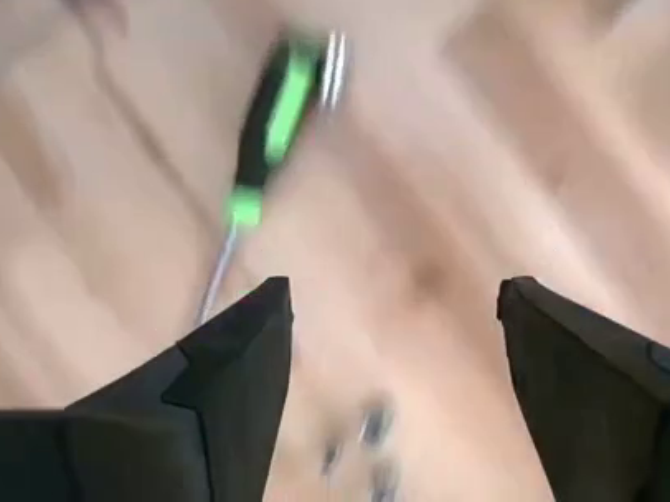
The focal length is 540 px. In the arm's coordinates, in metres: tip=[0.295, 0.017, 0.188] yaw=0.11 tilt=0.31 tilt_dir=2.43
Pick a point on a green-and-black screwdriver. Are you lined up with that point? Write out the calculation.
Green-and-black screwdriver: at (302, 75)
Where the gripper would land: (445, 190)
Error right in the picture: about -0.075 m
Error up in the picture: about 0.064 m
Picture right, in the arm's axes = (cos(yaw), sin(yaw)) = (cos(0.11), sin(0.11)) = (0.994, 0.110)
Picture up, in the arm's axes = (-sin(yaw), cos(yaw)) = (-0.110, 0.994)
Move = error right * picture right + error up * picture up = -0.075 * (0.994, 0.110) + 0.064 * (-0.110, 0.994) = (-0.082, 0.055) m
New position = tip + move = (0.295, 0.017) + (-0.082, 0.055) = (0.213, 0.072) m
Length of the move = sqrt((-0.082)^2 + 0.055^2) = 0.099 m
Lined up (within 0.02 m)? 0.099 >= 0.02, so no
